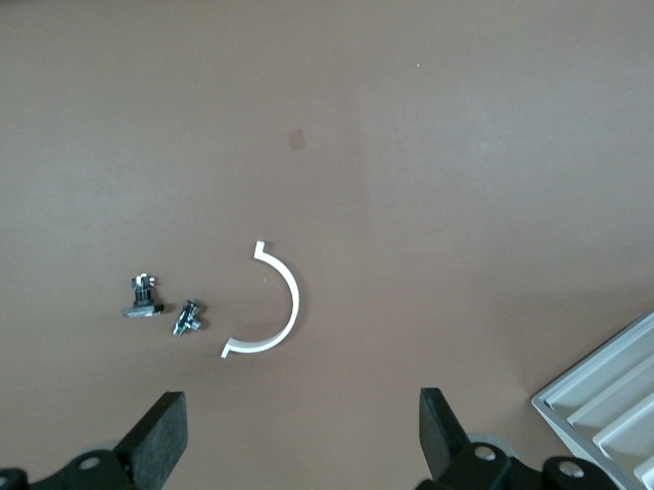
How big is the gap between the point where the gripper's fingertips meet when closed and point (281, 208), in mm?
478

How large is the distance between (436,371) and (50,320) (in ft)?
2.098

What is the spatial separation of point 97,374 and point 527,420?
71.8 cm

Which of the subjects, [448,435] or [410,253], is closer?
[448,435]

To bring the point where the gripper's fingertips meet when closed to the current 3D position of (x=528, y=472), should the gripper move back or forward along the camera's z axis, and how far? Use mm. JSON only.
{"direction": "back", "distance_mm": 60}

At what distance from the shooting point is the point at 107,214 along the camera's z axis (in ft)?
2.053

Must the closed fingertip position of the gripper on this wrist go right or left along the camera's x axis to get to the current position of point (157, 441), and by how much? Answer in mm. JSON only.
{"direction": "left", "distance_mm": 45}

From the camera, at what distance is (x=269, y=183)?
61.7 centimetres

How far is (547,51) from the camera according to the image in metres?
0.589

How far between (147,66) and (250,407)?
56.5cm

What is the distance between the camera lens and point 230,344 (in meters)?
0.634

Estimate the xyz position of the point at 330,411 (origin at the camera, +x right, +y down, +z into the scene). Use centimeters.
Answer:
(0.1, 27.0, 65.5)

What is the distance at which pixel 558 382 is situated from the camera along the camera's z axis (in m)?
0.624

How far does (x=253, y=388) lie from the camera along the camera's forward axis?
2.141 ft

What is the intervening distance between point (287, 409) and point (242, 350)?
128 millimetres

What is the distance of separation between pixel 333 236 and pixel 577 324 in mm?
417

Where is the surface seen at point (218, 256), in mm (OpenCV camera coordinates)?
(-178, 12, 630)

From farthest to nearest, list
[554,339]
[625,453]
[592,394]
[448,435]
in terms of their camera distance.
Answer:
1. [554,339]
2. [592,394]
3. [625,453]
4. [448,435]

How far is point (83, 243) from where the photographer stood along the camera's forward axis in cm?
63.1

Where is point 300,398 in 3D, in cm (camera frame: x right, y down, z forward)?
(-4.8, 24.7, 65.3)

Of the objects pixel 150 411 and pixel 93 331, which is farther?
pixel 93 331

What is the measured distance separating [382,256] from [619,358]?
1.286 ft

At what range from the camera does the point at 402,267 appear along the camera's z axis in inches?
24.73

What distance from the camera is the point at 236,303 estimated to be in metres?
0.638

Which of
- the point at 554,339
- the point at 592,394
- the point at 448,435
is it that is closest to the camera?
the point at 448,435

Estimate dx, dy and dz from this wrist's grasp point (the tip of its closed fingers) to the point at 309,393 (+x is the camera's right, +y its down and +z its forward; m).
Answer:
(-0.024, 0.176, 0.488)

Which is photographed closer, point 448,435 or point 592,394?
point 448,435
